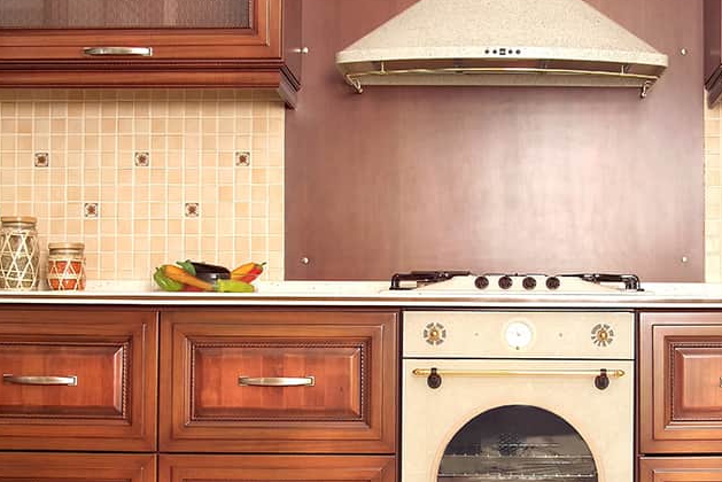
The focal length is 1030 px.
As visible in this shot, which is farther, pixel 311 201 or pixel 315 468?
pixel 311 201

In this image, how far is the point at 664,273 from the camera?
3.07 m

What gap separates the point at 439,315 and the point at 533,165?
799mm

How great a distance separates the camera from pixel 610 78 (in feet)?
10.0

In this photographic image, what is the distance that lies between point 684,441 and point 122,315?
1.44 meters

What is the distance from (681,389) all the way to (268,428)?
40.9 inches

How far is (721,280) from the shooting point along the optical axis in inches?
120

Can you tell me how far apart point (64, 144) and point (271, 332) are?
1.15m

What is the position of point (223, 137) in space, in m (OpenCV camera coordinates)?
(-0.42, -0.32, 3.28)

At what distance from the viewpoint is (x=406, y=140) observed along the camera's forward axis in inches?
126

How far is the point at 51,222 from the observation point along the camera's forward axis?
3.34m

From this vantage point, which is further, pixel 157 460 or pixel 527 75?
pixel 527 75

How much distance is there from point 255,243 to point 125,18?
2.43 feet

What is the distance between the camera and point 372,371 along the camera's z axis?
2562mm

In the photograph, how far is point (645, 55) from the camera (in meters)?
2.81

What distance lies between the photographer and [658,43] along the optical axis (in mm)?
3141

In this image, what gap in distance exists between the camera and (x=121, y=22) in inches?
118

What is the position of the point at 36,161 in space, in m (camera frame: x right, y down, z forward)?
(-1.00, -0.24, 3.35)

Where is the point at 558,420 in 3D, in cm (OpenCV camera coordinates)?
(49, 45, 250)

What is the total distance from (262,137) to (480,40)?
2.62ft

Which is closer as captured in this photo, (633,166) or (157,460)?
(157,460)
